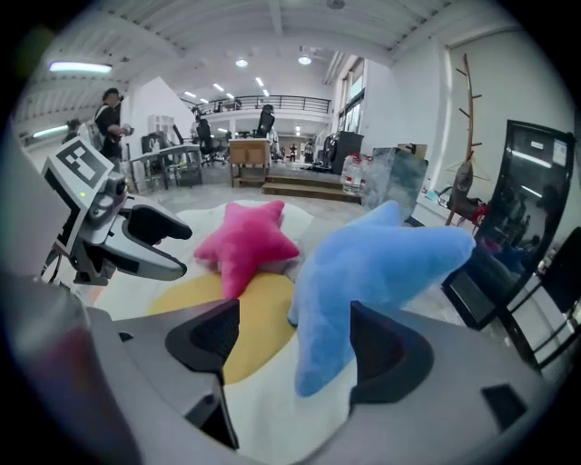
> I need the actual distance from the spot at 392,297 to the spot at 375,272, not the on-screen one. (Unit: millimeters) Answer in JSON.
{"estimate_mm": 35}
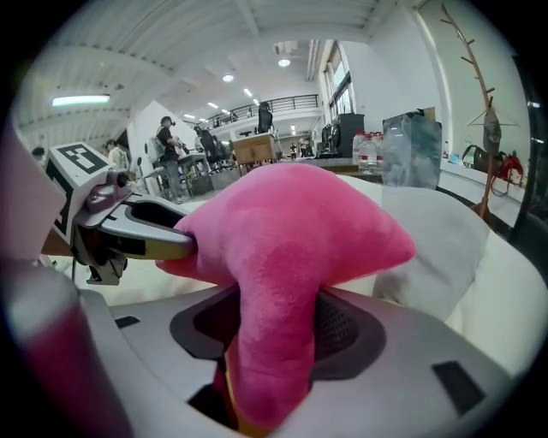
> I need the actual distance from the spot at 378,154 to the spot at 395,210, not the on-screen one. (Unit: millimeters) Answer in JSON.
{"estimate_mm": 1858}
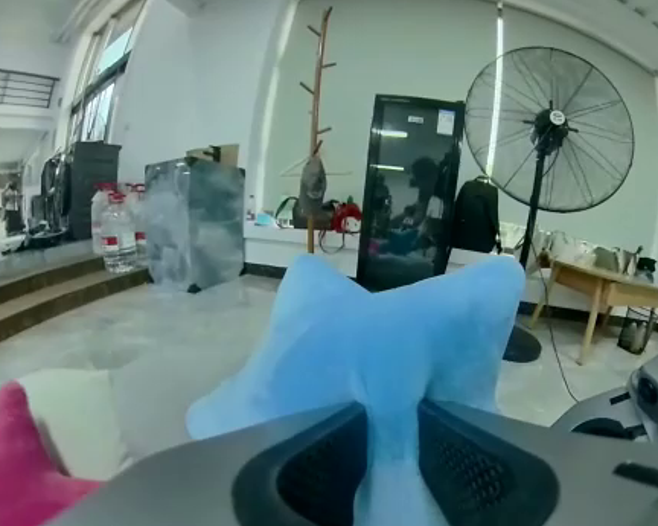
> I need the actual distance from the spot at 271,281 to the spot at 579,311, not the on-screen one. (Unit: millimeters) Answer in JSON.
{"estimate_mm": 2433}
